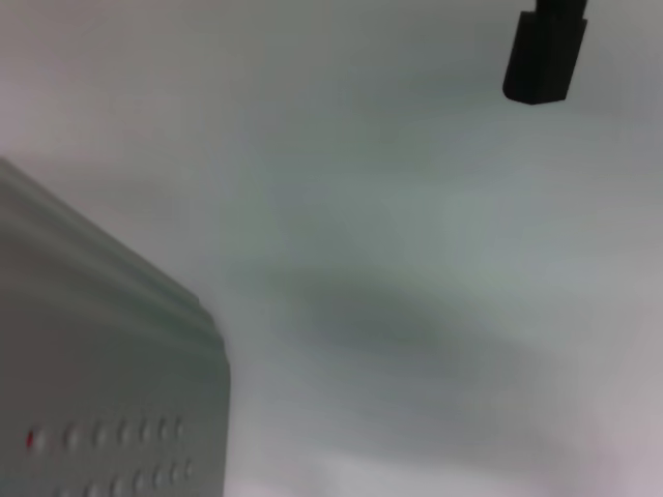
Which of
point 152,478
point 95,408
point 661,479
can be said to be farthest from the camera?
point 661,479

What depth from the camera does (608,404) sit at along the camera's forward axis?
0.196 meters

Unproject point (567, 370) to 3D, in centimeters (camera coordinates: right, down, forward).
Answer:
(7.6, 3.7, 19.9)

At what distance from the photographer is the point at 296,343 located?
0.212 meters

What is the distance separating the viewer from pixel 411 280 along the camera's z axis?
212 millimetres

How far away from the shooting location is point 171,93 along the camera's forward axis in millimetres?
240

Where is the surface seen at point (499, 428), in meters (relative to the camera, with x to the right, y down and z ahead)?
(0.054, 0.055, 0.198)

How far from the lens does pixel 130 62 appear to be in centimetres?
24.6

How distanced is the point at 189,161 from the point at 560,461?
0.161 m

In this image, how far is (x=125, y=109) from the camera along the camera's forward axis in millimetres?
241

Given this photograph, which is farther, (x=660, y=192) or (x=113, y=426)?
(x=660, y=192)

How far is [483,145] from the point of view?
220 mm

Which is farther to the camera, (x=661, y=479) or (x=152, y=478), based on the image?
(x=661, y=479)

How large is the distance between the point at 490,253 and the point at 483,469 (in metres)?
0.069

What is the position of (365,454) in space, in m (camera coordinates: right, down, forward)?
(0.013, 0.064, 0.201)

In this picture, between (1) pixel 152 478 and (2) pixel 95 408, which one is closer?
(2) pixel 95 408

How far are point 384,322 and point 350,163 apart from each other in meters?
0.058

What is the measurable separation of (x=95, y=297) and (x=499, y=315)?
0.438 ft

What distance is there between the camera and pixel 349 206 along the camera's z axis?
221 mm

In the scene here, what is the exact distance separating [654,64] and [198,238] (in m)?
0.169

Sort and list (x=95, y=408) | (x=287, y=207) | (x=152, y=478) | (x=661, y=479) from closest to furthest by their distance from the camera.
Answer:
(x=95, y=408), (x=152, y=478), (x=661, y=479), (x=287, y=207)

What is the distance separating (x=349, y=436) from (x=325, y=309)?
0.042m

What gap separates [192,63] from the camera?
0.794 ft
